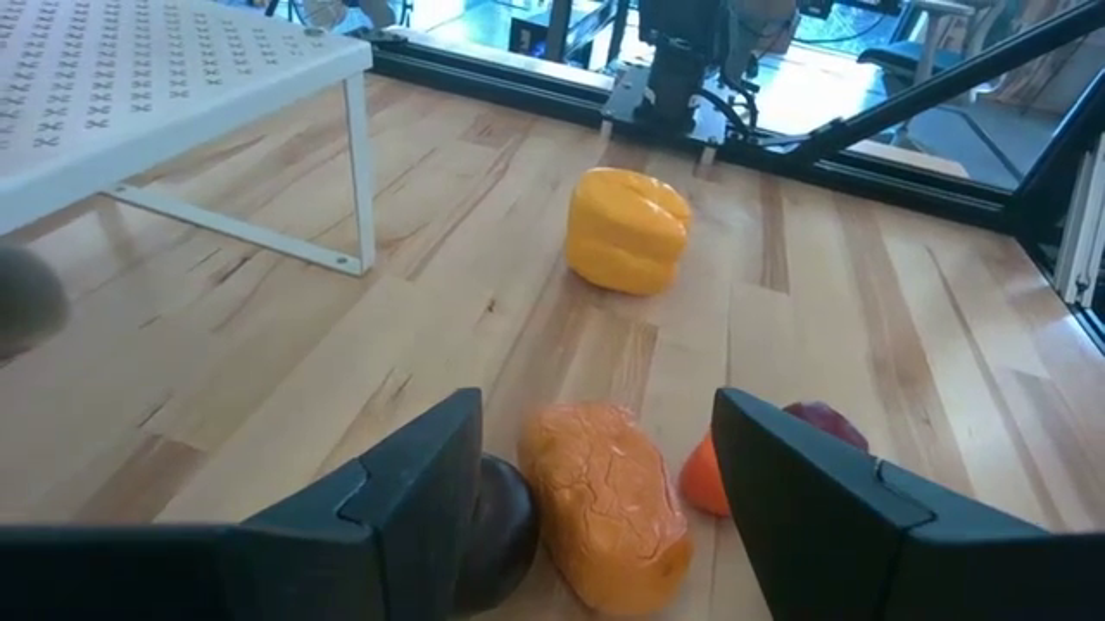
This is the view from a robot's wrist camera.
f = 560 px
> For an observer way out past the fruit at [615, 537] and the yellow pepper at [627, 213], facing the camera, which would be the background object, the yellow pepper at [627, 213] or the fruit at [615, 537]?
the fruit
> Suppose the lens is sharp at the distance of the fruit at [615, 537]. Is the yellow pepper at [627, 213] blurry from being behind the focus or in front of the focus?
behind the focus
